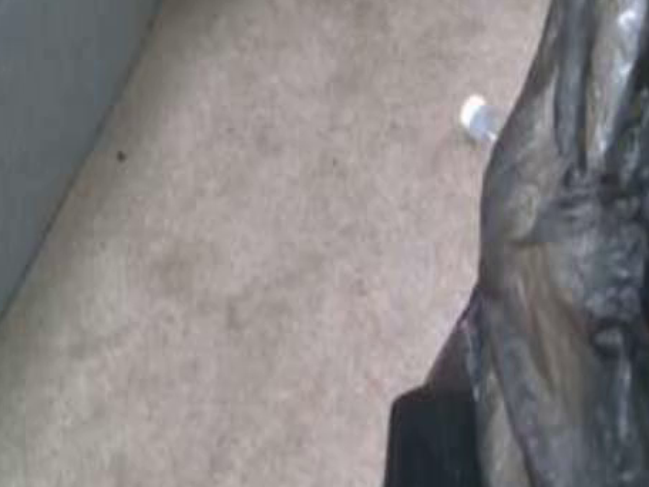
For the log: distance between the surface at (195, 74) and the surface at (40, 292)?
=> 32.9 cm.
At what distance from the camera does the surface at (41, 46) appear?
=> 83.9 cm.
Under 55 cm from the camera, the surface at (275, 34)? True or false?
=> False.
